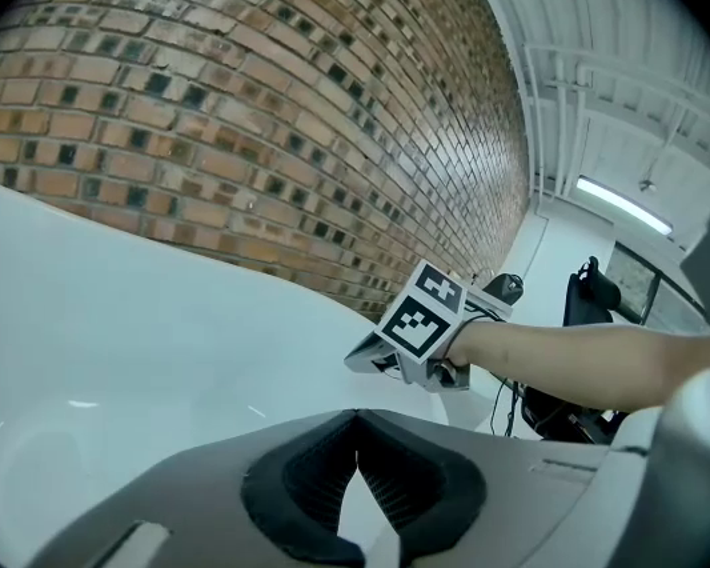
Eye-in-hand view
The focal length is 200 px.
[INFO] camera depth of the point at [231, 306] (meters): 0.448
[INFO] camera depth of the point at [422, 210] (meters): 0.888
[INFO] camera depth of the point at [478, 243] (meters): 1.581
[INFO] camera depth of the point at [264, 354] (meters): 0.514
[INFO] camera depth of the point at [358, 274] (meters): 0.805
